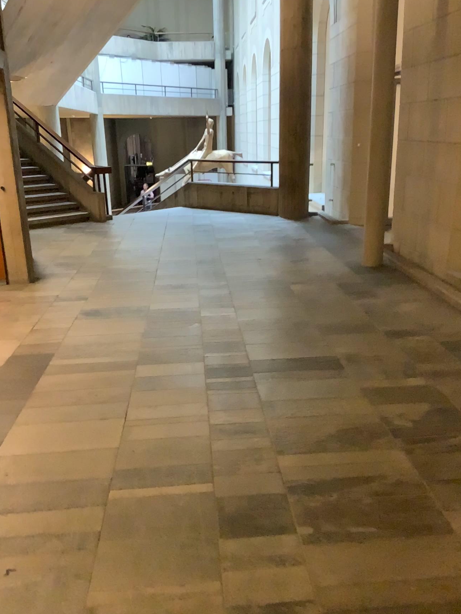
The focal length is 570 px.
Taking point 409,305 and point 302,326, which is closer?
point 302,326

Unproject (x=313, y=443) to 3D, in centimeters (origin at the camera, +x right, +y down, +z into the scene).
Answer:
(41, 67, 282)

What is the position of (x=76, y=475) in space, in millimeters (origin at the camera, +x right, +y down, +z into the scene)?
(-701, 766, 2596)

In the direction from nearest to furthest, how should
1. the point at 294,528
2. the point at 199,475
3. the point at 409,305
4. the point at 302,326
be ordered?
1. the point at 294,528
2. the point at 199,475
3. the point at 302,326
4. the point at 409,305

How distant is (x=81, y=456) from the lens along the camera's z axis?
9.01 feet

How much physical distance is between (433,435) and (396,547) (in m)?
0.88

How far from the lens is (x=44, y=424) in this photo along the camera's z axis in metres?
3.06

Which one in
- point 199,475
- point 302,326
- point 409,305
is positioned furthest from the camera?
point 409,305

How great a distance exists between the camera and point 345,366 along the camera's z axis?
12.2ft

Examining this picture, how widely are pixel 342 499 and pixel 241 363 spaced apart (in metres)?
1.54

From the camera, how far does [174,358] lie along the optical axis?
3918 millimetres

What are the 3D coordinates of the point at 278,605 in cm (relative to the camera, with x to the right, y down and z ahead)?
(16, 97, 186)

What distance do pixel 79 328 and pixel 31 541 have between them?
2.48m

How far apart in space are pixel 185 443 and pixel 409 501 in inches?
42.7

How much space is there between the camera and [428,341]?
4.07m

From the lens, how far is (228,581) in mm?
1956

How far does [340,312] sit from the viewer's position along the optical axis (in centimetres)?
471

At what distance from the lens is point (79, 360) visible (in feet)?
12.8

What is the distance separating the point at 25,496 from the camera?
8.05ft

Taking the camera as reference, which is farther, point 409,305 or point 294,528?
point 409,305

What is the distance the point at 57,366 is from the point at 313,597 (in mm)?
2483

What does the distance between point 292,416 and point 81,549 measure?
135 centimetres
